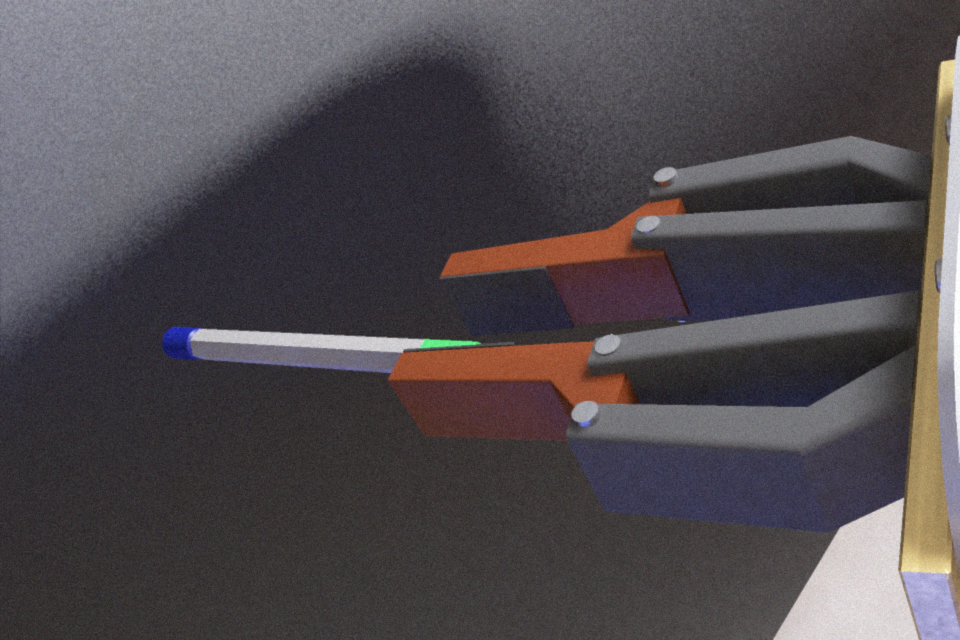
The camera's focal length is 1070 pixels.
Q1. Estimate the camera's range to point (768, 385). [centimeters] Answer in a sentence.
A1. I'd estimate 17.3 cm.

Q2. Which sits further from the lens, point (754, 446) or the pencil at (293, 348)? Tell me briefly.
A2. The pencil at (293, 348).

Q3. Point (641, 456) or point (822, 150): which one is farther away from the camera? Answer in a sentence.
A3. It's point (822, 150).

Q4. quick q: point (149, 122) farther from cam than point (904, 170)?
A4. yes

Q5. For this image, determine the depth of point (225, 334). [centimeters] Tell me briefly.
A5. Looks like 25.2 cm.

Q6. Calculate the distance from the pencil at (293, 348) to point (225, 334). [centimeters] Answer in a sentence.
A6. They're about 2.5 cm apart.

